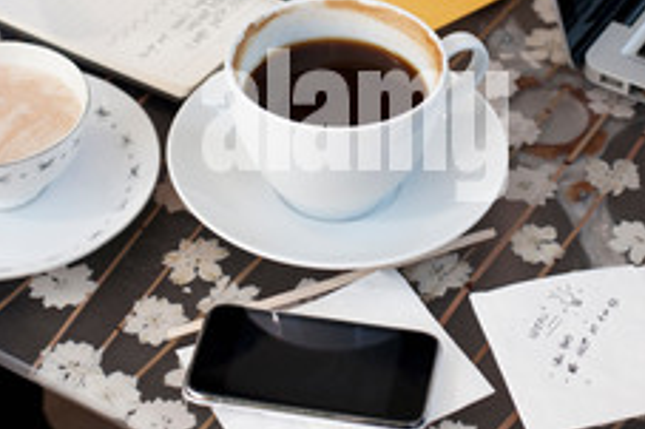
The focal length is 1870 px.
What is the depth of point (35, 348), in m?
0.847
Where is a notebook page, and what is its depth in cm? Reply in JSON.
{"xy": [126, 12], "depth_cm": 98.5}
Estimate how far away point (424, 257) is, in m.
0.881
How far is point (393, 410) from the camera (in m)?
0.820
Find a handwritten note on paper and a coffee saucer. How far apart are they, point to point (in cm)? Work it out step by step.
Handwritten note on paper: pixel (615, 345), depth: about 85.1 cm
Coffee saucer: pixel (316, 237), depth: about 87.0 cm
Offset in the image plane: about 14.5 cm
Depth offset = 87.0 - 85.1 = 1.9 cm
Straight-line distance = sqrt(offset in the image plane^2 + depth offset^2) = sqrt(14.5^2 + 1.9^2) = 14.6 cm
